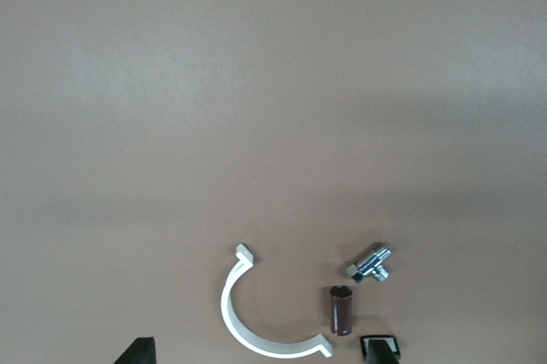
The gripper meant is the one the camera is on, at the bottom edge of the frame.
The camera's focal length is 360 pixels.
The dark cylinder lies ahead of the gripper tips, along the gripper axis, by 29.4 cm.
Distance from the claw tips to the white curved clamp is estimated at 36.0 cm.
